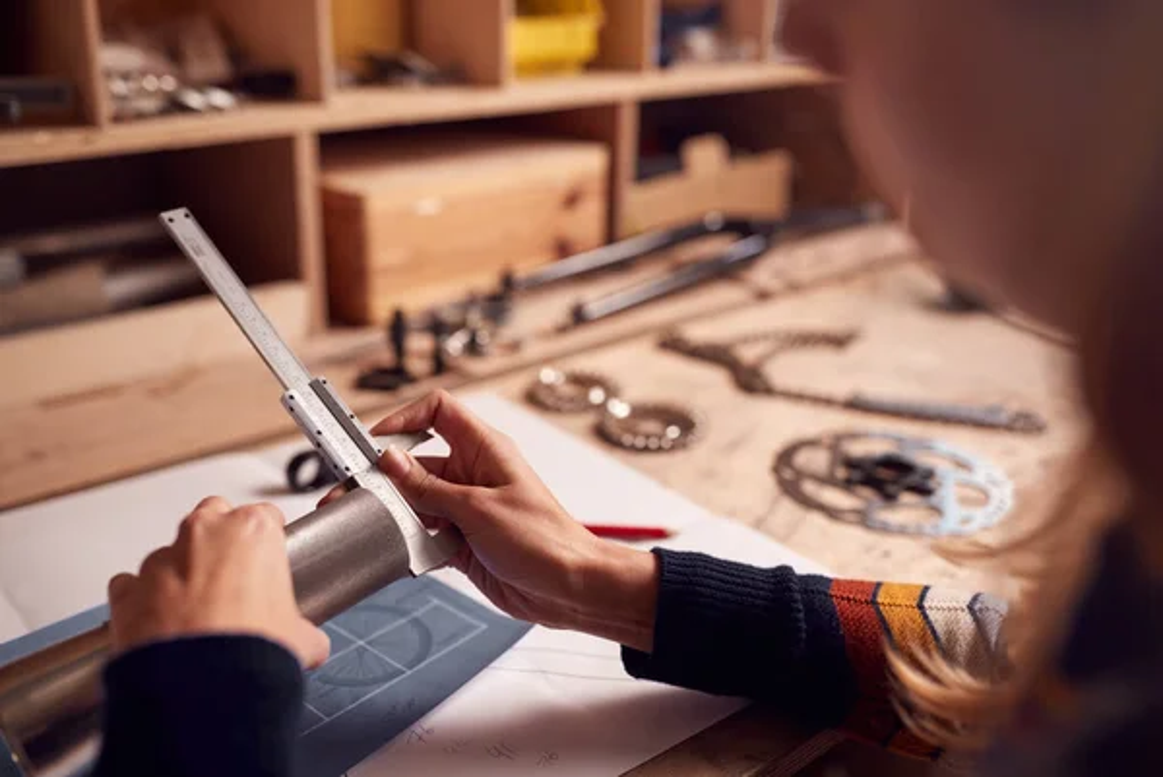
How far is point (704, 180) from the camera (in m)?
1.702
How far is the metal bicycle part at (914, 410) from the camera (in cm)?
112.6
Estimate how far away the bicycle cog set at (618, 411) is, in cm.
106.5
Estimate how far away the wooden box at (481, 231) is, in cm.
132.5
